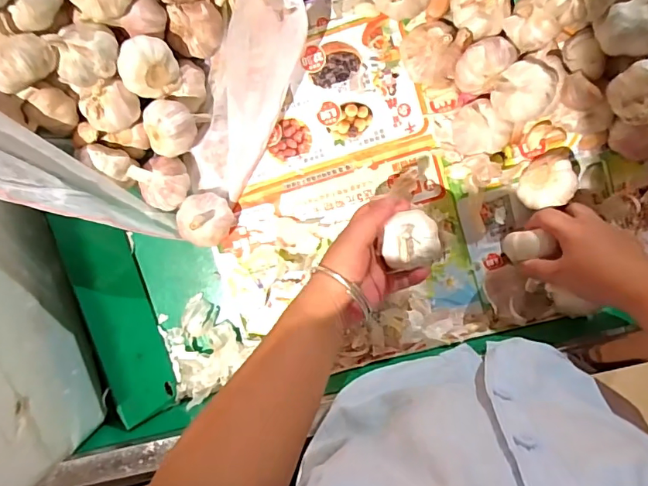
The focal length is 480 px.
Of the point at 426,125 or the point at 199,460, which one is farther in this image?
the point at 426,125

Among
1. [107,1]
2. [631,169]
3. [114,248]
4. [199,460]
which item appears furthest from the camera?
[114,248]

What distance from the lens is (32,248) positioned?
50.0 cm

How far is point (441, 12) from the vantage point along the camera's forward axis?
17.52 inches

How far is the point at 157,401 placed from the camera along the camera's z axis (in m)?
0.534

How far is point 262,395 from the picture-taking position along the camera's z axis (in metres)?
0.338

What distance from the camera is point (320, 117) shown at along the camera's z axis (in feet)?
1.631

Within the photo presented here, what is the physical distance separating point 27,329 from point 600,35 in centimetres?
58.0

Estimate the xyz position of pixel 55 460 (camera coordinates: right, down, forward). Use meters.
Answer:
(-0.258, 0.210, 0.463)

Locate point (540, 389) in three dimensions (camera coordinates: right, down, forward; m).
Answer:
(0.155, 0.105, 0.345)

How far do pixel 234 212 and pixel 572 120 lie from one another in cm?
34.5

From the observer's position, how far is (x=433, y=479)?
0.225 meters

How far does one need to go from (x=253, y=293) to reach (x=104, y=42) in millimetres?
280

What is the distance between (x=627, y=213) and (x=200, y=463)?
1.469ft

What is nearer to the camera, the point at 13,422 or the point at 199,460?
the point at 199,460

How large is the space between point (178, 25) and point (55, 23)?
105 millimetres

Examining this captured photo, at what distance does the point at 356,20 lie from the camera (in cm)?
47.7

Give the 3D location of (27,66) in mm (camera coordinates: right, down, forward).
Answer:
(-245, -145, 398)

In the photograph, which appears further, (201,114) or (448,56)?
(201,114)

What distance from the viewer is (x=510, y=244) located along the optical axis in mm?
458

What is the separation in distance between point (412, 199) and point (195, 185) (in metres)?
0.229

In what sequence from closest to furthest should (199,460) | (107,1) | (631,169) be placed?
1. (199,460)
2. (107,1)
3. (631,169)

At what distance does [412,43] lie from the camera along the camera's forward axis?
0.448 m
